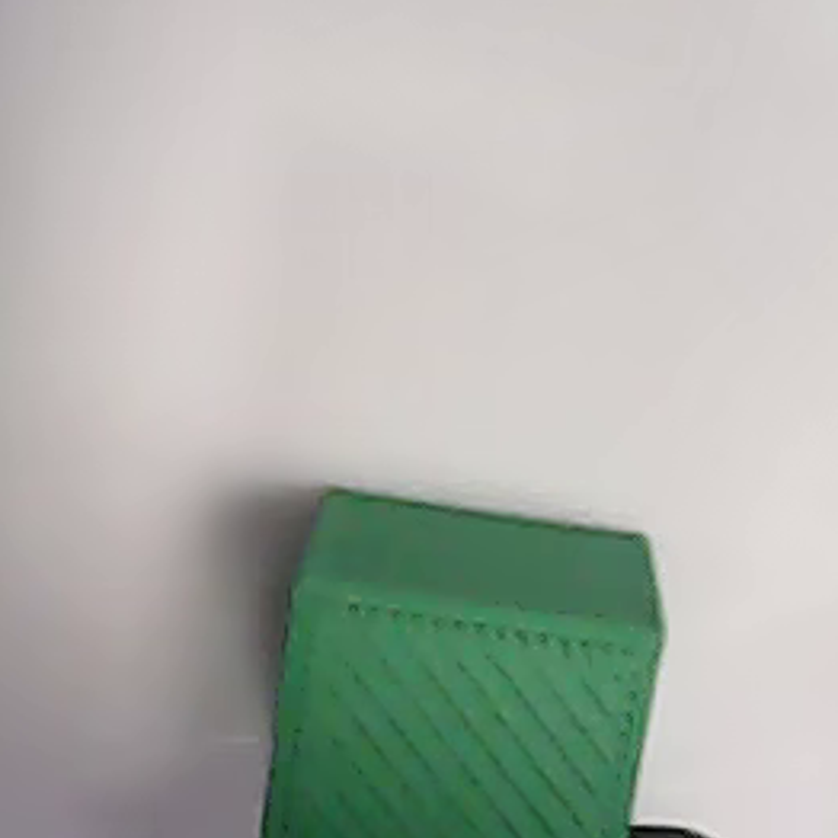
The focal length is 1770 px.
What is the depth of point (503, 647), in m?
0.091
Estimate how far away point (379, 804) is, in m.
0.093
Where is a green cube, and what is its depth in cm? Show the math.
Location: (468, 673)
Endpoints: (279, 698), (639, 757)
Span in pixels = sqrt((639 - 279)^2 + (757 - 698)^2) = 365 px
Actual span ≈ 1.9 cm
Depth = focal length * actual span / span in pixels = 1770 * 1.9 / 365 = 9.2 cm
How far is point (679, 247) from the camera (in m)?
0.101
